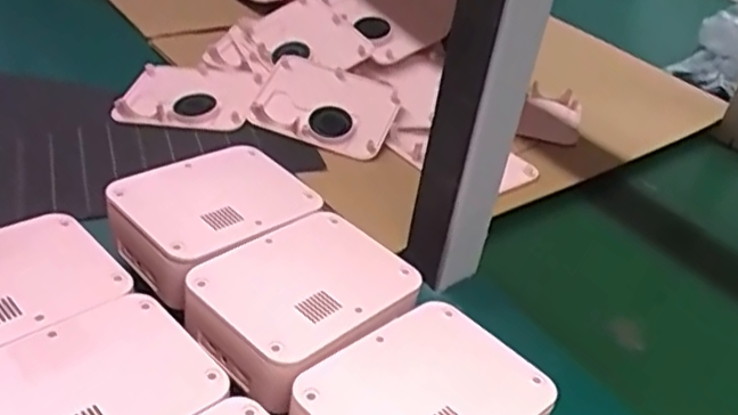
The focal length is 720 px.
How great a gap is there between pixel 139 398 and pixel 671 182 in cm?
57.2

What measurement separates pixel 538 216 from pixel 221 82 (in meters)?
0.319

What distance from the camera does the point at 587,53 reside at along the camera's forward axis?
0.856 metres

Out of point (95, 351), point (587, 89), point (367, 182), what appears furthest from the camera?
point (587, 89)

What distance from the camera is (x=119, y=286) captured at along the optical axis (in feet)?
1.452

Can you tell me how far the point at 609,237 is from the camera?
65.0cm

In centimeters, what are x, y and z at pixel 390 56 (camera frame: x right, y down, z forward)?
(2.1, -15.2, 72.7)

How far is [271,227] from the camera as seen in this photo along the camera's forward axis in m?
0.485

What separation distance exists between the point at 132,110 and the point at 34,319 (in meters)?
0.277

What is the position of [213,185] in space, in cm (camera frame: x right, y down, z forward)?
(-11.0, -1.6, 51.0)

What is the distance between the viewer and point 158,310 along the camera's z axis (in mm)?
426

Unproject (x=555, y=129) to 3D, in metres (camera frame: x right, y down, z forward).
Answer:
(0.183, -0.077, 0.711)

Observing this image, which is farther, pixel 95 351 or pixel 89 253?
pixel 89 253

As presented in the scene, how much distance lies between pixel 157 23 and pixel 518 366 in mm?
720

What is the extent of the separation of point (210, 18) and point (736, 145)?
0.696 metres

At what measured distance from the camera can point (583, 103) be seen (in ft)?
2.474

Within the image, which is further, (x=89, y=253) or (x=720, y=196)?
(x=720, y=196)

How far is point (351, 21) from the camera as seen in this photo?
0.748 meters

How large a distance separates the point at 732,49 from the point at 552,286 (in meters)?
0.448

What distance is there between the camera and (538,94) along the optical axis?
75.8cm

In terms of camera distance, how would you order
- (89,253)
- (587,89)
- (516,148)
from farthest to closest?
(587,89), (516,148), (89,253)

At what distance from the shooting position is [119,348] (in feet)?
1.330

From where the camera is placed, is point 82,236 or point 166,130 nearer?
point 82,236
